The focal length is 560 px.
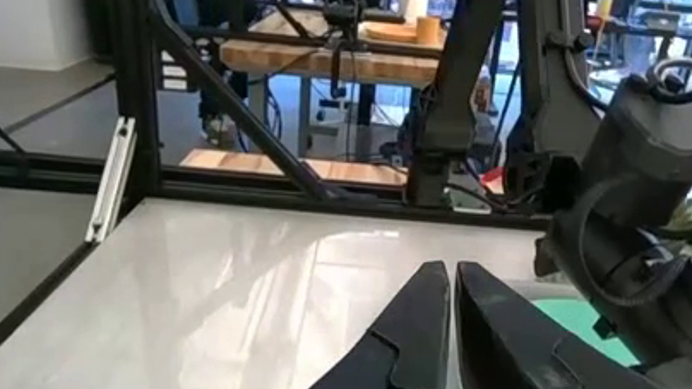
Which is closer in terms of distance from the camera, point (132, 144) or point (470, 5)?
point (470, 5)

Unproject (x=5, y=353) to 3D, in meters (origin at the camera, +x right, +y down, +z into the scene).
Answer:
(-0.265, 0.125, 0.466)

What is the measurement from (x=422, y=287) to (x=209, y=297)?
47.8 cm

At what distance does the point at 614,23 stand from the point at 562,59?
4.05 meters

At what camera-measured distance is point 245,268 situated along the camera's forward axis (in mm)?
589

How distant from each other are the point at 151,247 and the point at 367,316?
9.88 inches

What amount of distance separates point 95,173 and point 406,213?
0.40m

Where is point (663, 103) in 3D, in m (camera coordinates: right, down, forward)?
(0.175, -0.050, 0.287)

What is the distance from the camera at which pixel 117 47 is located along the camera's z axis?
2.118ft

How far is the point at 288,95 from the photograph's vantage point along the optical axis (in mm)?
1883

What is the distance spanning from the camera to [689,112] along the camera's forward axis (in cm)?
28.7

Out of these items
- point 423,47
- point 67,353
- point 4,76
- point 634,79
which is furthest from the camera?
point 4,76

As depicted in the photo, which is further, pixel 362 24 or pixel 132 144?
pixel 362 24

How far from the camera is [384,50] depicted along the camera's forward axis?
165.0 centimetres

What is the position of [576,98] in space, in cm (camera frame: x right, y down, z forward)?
(16.2, -6.7, 37.4)

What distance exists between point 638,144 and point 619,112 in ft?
0.07

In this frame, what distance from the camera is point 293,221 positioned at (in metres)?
0.68

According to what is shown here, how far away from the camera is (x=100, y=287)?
551 millimetres

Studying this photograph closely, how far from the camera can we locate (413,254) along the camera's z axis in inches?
24.65

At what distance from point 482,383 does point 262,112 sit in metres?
1.65

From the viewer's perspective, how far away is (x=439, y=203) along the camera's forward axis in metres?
0.71

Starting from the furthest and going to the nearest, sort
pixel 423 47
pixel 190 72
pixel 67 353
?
pixel 423 47
pixel 190 72
pixel 67 353

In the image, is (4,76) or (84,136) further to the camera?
(4,76)
